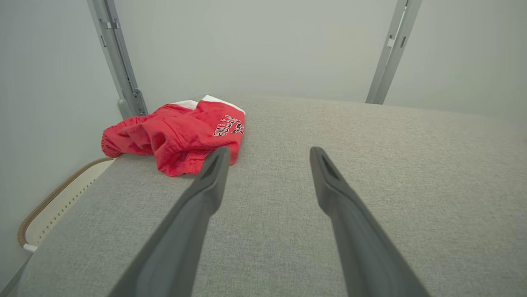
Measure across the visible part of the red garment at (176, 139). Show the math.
Real span ≈ 24.3 cm
Endpoints: (105, 155), (244, 125)
Apparent span = √((244 - 105)² + (155 - 125)²) = 142 px
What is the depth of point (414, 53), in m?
0.69
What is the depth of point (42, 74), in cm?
45.4
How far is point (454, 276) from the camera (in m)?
0.19
